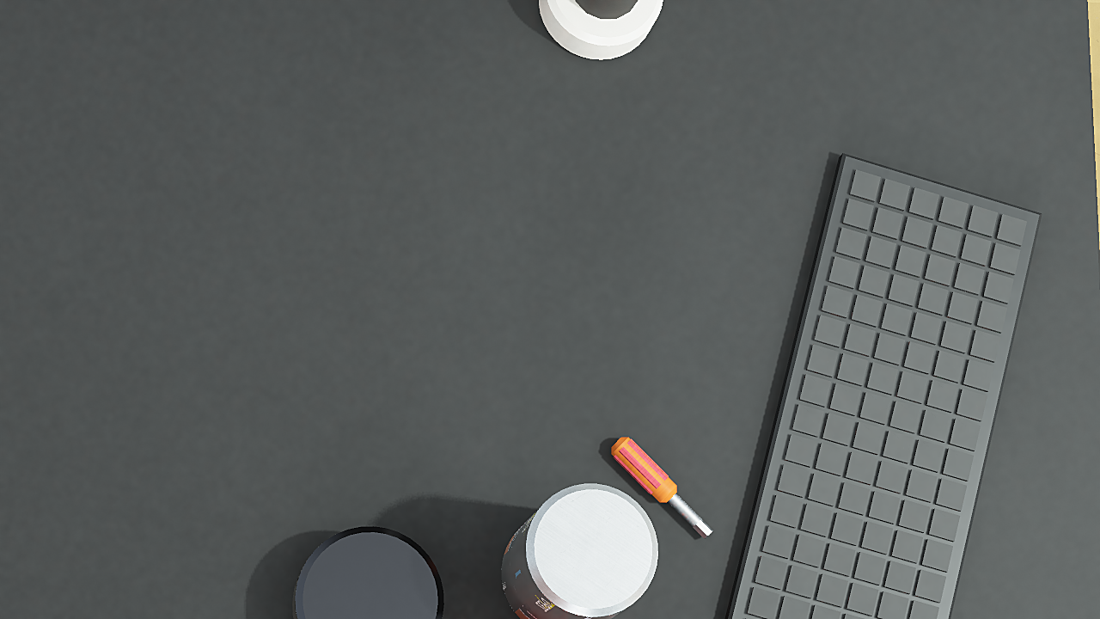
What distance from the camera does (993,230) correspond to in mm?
1713

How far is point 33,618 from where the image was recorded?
159.1 centimetres

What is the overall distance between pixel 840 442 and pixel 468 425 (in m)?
0.22

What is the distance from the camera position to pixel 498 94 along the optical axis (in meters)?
1.70

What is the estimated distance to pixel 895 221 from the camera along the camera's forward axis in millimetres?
1705

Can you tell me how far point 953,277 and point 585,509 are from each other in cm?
30.9

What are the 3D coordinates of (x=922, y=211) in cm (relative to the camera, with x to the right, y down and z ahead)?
(22.8, -6.0, 170.9)

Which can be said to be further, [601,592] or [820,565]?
[820,565]

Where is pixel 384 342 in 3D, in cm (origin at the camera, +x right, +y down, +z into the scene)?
(-9.8, 2.0, 165.8)

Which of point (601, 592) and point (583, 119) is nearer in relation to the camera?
point (601, 592)

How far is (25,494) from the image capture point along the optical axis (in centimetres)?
160.6

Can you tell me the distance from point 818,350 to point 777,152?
0.427 ft

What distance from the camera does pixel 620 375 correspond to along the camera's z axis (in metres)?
1.68

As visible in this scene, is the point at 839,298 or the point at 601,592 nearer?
the point at 601,592

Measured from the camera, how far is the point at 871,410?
5.498 feet

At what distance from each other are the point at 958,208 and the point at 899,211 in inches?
1.45

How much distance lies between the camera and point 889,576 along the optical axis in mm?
1655
